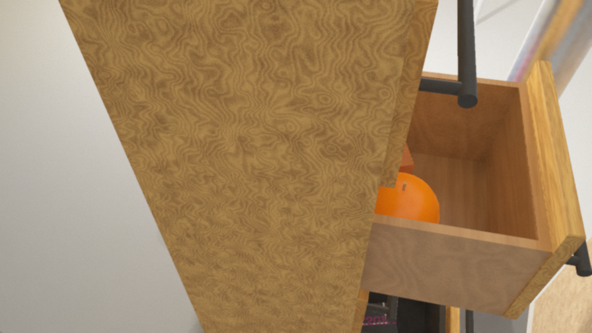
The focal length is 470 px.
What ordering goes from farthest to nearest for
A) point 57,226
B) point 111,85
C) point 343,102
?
point 57,226 → point 111,85 → point 343,102

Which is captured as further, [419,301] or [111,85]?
[419,301]

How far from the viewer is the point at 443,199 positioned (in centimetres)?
50.4

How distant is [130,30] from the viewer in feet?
0.75

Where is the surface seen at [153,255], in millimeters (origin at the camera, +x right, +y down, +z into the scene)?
(-254, 158, 846)

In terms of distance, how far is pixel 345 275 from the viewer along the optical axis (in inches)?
14.68

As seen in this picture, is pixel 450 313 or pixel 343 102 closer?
pixel 343 102

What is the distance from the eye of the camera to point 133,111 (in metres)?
0.28

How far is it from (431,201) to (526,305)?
115 mm

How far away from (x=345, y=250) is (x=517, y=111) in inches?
8.90

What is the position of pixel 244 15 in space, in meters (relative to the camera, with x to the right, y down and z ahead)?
(-0.023, -0.067, 0.210)

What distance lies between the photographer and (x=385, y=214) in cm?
41.8

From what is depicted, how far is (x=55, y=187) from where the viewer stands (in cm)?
94.8

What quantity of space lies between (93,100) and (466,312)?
91.4 centimetres

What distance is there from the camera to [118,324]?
0.77 metres

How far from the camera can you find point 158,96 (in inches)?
10.29

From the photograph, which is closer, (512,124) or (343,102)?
(343,102)

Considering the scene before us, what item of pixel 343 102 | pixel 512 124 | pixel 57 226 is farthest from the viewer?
pixel 57 226

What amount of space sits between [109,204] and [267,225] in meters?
0.67

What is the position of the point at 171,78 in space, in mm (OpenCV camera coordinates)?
(-65, -46, 249)

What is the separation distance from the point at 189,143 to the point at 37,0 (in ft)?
4.58

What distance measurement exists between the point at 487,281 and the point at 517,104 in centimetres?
17.2

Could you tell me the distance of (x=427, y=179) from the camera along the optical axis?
52.1cm
